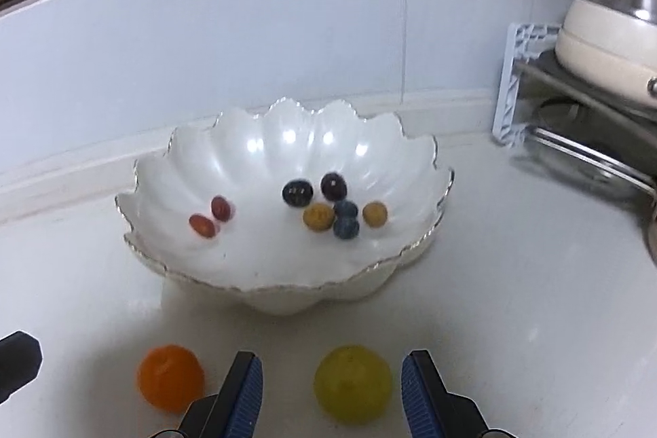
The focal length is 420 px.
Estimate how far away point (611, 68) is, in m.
0.31
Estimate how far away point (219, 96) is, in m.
0.44
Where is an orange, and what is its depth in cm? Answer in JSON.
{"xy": [169, 372], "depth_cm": 24.0}
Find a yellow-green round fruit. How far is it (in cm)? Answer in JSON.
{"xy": [353, 381], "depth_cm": 22.9}
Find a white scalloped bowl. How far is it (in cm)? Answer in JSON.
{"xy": [263, 259], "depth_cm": 35.3}
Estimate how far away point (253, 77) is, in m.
0.43
